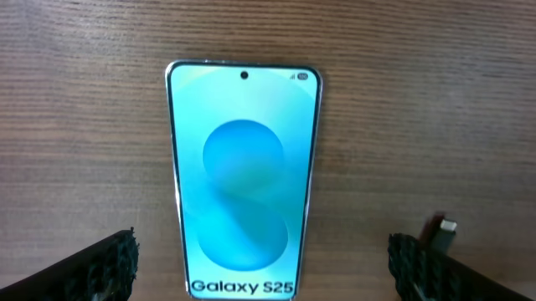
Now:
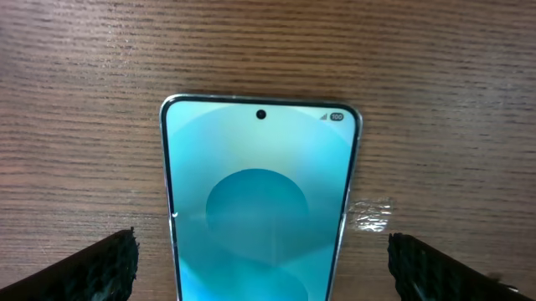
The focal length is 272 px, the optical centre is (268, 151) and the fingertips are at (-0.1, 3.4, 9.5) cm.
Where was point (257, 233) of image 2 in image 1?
[244, 175]
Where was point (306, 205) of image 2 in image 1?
[282, 151]
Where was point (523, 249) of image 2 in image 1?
[461, 190]
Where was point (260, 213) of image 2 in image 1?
[246, 157]
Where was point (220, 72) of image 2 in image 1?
[212, 43]
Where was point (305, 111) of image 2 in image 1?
[278, 72]
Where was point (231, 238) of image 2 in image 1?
[224, 179]
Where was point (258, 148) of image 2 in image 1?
[243, 103]
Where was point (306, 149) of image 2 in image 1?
[280, 103]
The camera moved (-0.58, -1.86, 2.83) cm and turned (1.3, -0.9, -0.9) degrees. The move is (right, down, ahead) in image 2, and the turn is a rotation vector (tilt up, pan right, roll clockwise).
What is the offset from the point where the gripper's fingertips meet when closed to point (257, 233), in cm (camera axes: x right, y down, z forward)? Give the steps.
Match in image 1: (244, 175)
Lens distortion: small
Without the rotation = (244, 175) rotated by (-1.3, 0.9, 0.9) degrees = (248, 181)
Shift in y = 181 - 233 = -52 px
Pixels from centre = 181 - 151 = 30 px
Depth = (focal length * move down - pixels from centre * move ahead) / shift = (272 * (-1.86) - 30 * 2.83) / (-52) = (-505.92 - 84.9) / (-52) = -590.82 / (-52) = 11.4 cm
Right of the camera = (x - centre x) * depth / focal length = (257 - 268) * 11.4 / 272 = -0.5 cm
Down from the camera = (y - centre y) * depth / focal length = (233 - 151) * 11.4 / 272 = 3.4 cm
From the fingertips = (right, down, depth) - fingertips = (-0.5, 3.4, 11.4) - (-0.1, 3.4, 9.5) = (-0.4, 0.0, 1.9) cm
Between the fingers? no
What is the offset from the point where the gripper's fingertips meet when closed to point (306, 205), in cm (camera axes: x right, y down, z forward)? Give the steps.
Match in image 1: (282, 151)
Lens distortion: small
Without the rotation = (282, 151) rotated by (-1.3, 0.9, 0.9) degrees = (286, 157)
Shift in y = 157 - 205 = -48 px
Pixels from centre = 157 - 151 = 6 px
Depth = (focal length * move down - pixels from centre * move ahead) / shift = (272 * (-1.86) - 6 * 2.83) / (-48) = (-505.92 - 16.98) / (-48) = -522.9 / (-48) = 10.9 cm
Right of the camera = (x - centre x) * depth / focal length = (306 - 268) * 10.9 / 272 = 1.5 cm
Down from the camera = (y - centre y) * depth / focal length = (205 - 151) * 10.9 / 272 = 2.2 cm
From the fingertips = (right, down, depth) - fingertips = (1.5, 2.2, 10.9) - (-0.1, 3.4, 9.5) = (1.6, -1.2, 1.4) cm
Between the fingers? no
